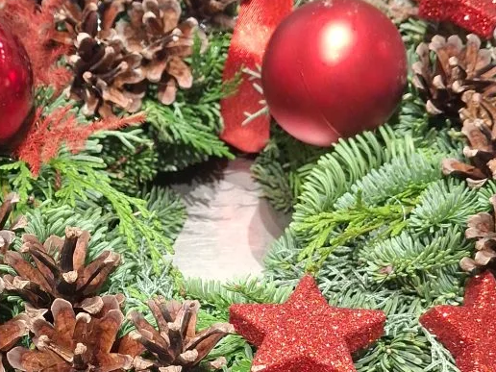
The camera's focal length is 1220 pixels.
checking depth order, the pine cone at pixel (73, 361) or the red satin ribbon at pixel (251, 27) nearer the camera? pine cone
